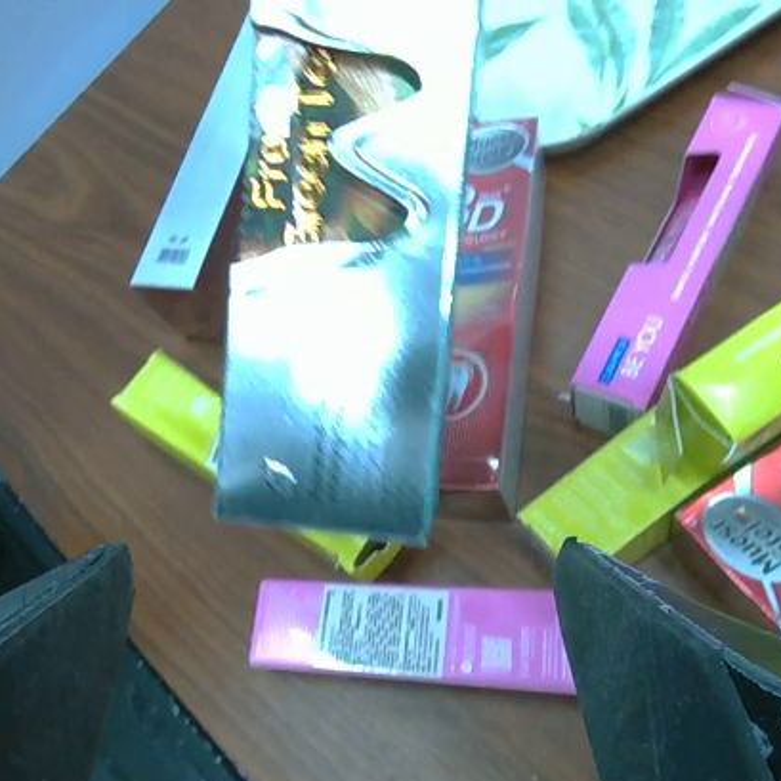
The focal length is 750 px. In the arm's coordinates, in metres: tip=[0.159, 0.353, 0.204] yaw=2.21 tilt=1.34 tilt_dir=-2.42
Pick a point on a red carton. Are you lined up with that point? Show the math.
Red carton: at (499, 239)
Spot straight below the gripper: (484, 689)
Offset right in the image ≈ 0.027 m
Offset up in the image ≈ 0.197 m
Image right, in the arm's axes = (cos(yaw), sin(yaw)) = (cos(2.21), sin(2.21)) = (-0.597, 0.803)
Image up, in the arm's axes = (-sin(yaw), cos(yaw)) = (-0.803, -0.597)
Move = offset right × image right + offset up × image up = 0.027 × (-0.597, 0.803) + 0.197 × (-0.803, -0.597) = (-0.174, -0.096) m
Goal = tip + move = (0.159, 0.353) + (-0.174, -0.096) = (-0.015, 0.257) m
Distance to move = √((-0.174)² + (-0.096)²) = 0.199 m
Lined up (within 0.02 m)? 0.199 ≥ 0.02, so no
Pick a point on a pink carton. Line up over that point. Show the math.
Pink carton: at (644, 329)
Spot straight below the gripper: (484, 689)
Offset right in the image ≈ 0.081 m
Offset up in the image ≈ 0.137 m
Image right, in the arm's axes = (cos(yaw), sin(yaw)) = (cos(2.21), sin(2.21)) = (-0.597, 0.803)
Image up, in the arm's axes = (-sin(yaw), cos(yaw)) = (-0.803, -0.597)
Move = offset right × image right + offset up × image up = 0.081 × (-0.597, 0.803) + 0.137 × (-0.803, -0.597) = (-0.158, -0.017) m
Goal = tip + move = (0.159, 0.353) + (-0.158, -0.017) = (0.001, 0.336) m
Distance to move = √((-0.158)² + (-0.017)²) = 0.159 m
Lined up already (within 0.02 m)? 0.159 ≥ 0.02, so no
